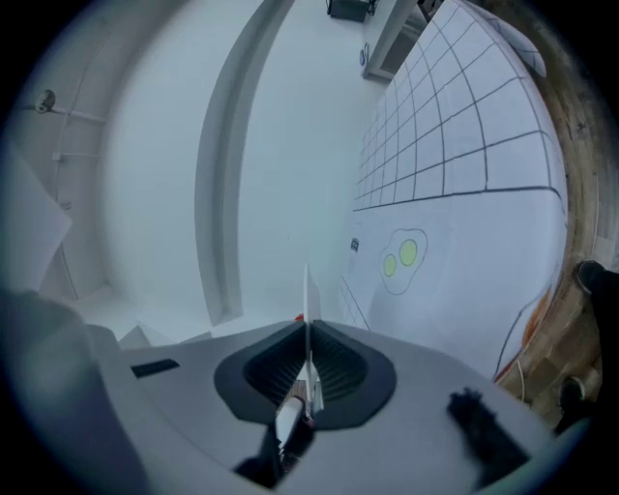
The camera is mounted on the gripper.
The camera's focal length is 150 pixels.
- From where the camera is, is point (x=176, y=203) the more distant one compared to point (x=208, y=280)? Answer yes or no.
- no
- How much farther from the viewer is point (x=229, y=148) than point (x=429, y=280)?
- 41.3 cm
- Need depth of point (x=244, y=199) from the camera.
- 64.8 cm
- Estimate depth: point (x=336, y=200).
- 63.5 cm
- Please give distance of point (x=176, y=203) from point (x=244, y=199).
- 33.0 cm
